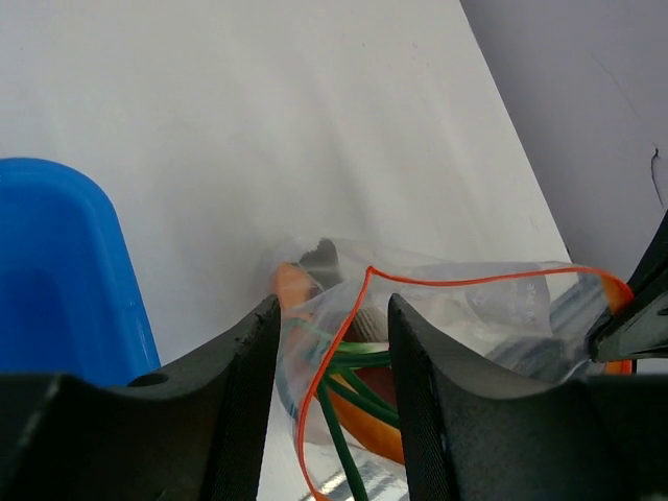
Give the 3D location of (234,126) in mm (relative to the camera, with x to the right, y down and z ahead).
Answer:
(-109, -131, 441)

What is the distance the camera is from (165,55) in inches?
16.51

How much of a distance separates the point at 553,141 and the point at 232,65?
0.602 m

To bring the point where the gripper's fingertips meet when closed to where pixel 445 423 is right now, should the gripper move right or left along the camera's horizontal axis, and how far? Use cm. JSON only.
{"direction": "right", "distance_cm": 2.1}

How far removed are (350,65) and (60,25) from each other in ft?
1.089

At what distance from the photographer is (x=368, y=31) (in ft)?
1.949

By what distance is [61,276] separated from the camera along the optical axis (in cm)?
31.6

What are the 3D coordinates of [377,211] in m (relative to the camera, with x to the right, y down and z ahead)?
(0.054, -0.047, 0.517)

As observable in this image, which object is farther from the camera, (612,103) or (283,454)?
(612,103)

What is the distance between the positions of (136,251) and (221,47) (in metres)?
0.252

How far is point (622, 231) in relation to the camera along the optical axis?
71.2cm

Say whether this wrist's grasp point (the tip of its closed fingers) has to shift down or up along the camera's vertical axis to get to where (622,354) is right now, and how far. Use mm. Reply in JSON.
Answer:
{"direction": "down", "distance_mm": 33}

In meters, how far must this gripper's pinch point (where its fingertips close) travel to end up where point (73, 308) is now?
0.262

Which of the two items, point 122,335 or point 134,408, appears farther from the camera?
point 122,335

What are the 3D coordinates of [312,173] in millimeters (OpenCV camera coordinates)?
(-26, -87, 480)

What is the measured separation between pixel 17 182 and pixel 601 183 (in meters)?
0.818

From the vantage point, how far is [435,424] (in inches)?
3.06

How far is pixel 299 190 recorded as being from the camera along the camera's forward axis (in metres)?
0.464

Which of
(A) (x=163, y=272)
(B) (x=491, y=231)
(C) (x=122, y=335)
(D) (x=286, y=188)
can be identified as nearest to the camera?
(C) (x=122, y=335)

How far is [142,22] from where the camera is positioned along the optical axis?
41.5cm

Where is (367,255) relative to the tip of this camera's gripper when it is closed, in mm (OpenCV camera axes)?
(42, -9, 343)

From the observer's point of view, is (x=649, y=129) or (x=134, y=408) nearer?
(x=134, y=408)

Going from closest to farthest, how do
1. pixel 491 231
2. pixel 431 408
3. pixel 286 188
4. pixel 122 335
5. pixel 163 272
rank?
pixel 431 408 → pixel 122 335 → pixel 163 272 → pixel 286 188 → pixel 491 231

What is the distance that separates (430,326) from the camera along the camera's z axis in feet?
0.366

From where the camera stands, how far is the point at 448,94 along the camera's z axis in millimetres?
655

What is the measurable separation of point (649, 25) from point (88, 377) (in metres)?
0.843

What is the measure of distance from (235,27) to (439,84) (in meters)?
0.336
